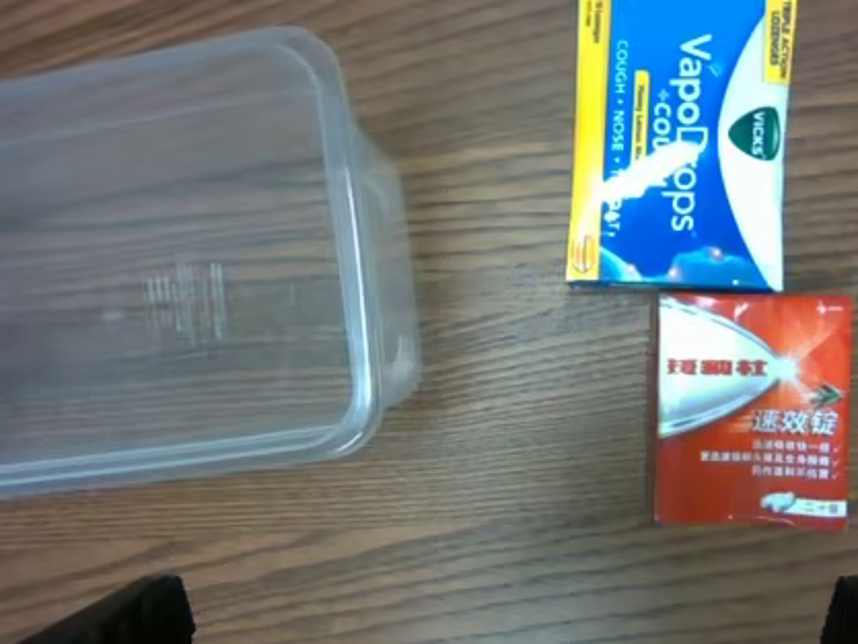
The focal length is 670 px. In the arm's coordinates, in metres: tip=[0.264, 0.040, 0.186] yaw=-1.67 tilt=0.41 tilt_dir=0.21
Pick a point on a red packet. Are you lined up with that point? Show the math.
Red packet: at (754, 379)
Going straight down, the gripper lands at: (558, 428)
Error right in the picture ≈ 0.073 m
Error up in the picture ≈ 0.025 m
Picture right, in the arm's axes = (cos(yaw), sin(yaw)) = (cos(-1.67), sin(-1.67)) = (-0.099, -0.995)
Picture up, in the arm's axes = (-sin(yaw), cos(yaw)) = (0.995, -0.099)
Move = error right * picture right + error up * picture up = 0.073 * (-0.099, -0.995) + 0.025 * (0.995, -0.099) = (0.018, -0.075) m
Target = tip + move = (0.264, 0.040) + (0.018, -0.075) = (0.282, -0.035) m
Distance to move = sqrt(0.018^2 + (-0.075)^2) = 0.077 m
Lined up (within 0.02 m)? 0.077 >= 0.02, so no
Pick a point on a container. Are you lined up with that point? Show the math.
Container: at (130, 276)
Going straight down, the gripper lands at: (558, 428)
Error right in the picture ≈ -0.207 m
Error up in the picture ≈ 0.068 m
Picture right, in the arm's axes = (cos(yaw), sin(yaw)) = (cos(-1.67), sin(-1.67)) = (-0.099, -0.995)
Picture up, in the arm's axes = (-sin(yaw), cos(yaw)) = (0.995, -0.099)
Move = error right * picture right + error up * picture up = -0.207 * (-0.099, -0.995) + 0.068 * (0.995, -0.099) = (0.088, 0.199) m
Target = tip + move = (0.264, 0.040) + (0.088, 0.199) = (0.352, 0.239) m
Distance to move = sqrt(0.088^2 + 0.199^2) = 0.218 m
Lined up (within 0.02 m)? 0.218 >= 0.02, so no
